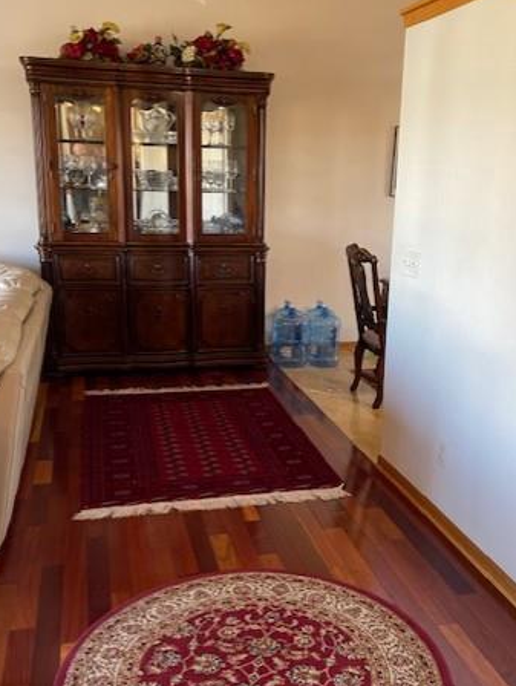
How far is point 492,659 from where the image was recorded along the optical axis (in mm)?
2156

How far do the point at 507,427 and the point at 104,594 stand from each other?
154 cm

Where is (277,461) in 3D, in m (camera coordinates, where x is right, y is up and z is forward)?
(0.10, -0.61, 3.66)

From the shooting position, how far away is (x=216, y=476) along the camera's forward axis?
11.3ft

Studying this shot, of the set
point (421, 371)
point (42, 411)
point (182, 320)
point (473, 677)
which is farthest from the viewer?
point (182, 320)

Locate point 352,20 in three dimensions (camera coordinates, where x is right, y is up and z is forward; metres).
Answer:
(0.73, 2.45, 5.55)

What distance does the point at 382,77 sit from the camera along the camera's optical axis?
224 inches

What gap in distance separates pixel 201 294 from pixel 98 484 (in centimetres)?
211

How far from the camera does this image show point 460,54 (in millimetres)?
2757

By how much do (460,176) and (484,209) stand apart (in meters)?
0.23

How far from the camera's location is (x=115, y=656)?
2.17 meters

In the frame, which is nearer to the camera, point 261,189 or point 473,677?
point 473,677

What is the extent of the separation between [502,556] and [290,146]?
392 centimetres

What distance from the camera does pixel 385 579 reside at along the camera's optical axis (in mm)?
2607

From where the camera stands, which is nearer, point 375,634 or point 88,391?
point 375,634

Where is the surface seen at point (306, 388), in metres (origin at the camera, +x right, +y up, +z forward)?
(0.34, -0.32, 4.98)

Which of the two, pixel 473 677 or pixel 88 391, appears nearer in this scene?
pixel 473 677

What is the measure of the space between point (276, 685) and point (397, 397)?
1681mm

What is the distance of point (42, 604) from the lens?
2.45m

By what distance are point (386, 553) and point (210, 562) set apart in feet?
2.28

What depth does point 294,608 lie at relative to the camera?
2.42 metres

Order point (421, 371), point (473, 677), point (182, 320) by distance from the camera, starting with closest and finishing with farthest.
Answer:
point (473, 677)
point (421, 371)
point (182, 320)

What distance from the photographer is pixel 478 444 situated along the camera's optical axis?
2.71 m
